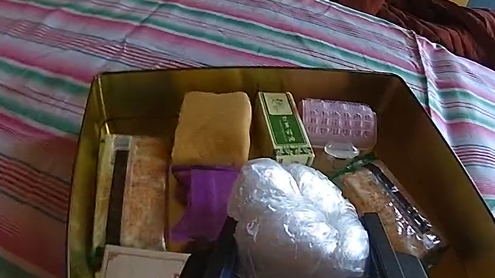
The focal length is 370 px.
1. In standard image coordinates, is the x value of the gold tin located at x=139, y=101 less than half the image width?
yes
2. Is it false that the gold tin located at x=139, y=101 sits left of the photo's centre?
no
